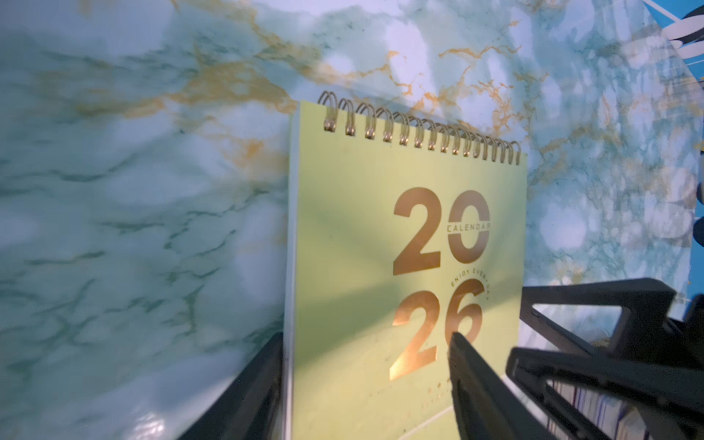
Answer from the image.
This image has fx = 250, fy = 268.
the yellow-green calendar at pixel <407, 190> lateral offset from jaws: 2 cm to the right
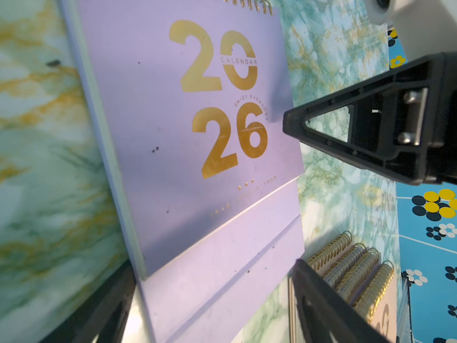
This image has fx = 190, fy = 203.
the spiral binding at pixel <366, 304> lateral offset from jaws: 15 cm to the right
